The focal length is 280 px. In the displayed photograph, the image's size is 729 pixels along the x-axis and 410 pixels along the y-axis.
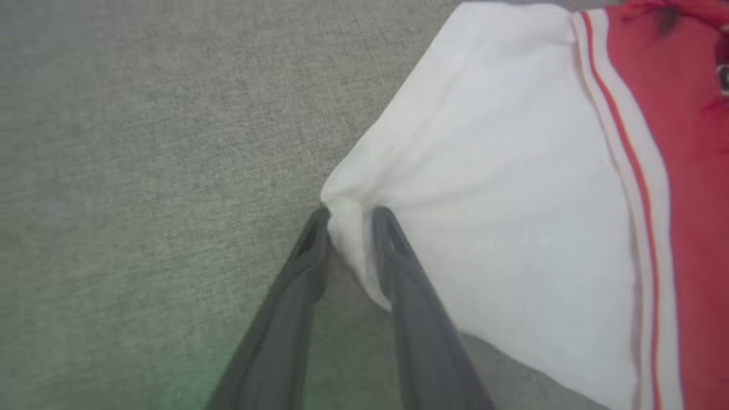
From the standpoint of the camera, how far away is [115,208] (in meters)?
0.093

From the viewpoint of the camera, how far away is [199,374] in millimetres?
82

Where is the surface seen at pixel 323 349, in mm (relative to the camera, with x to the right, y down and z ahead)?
(-12, 48, 86)

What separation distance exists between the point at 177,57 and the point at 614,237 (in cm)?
18.6

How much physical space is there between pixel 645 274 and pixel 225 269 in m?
0.148

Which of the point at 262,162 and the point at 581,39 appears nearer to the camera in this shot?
the point at 262,162

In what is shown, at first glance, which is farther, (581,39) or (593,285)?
(581,39)

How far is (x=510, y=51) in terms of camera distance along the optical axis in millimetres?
119

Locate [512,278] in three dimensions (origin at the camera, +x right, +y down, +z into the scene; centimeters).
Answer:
(5.2, 2.9, 9.6)

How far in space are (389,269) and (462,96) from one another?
0.256ft

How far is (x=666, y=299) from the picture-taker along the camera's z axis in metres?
0.093

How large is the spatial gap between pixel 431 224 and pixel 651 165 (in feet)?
0.303

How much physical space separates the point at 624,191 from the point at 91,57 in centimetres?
22.3

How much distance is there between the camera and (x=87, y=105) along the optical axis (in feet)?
0.339

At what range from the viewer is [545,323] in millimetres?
93

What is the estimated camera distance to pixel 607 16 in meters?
0.126

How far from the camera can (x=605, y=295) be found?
9.6cm

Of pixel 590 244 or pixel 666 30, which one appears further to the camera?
pixel 666 30

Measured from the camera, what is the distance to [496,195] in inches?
3.99

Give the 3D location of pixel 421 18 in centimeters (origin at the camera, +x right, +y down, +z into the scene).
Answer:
(2.7, -8.2, 12.7)

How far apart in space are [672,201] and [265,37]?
6.92 inches
